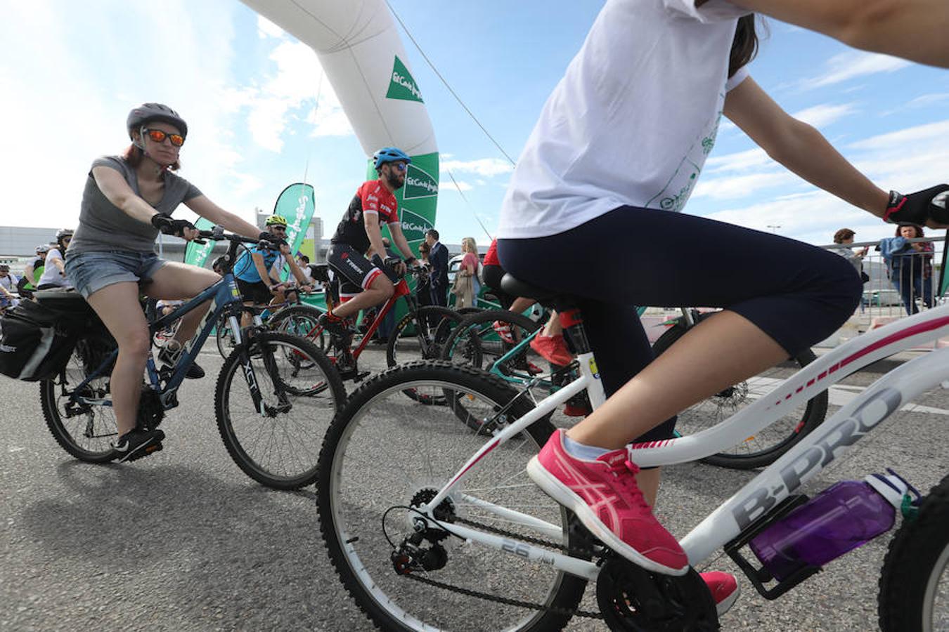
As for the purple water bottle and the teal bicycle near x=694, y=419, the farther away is the teal bicycle.
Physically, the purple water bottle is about 9.3 in in length.
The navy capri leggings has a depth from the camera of 34.9 in.
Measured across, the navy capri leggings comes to 12.7 in.
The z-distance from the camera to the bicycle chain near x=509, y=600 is 42.9 in.
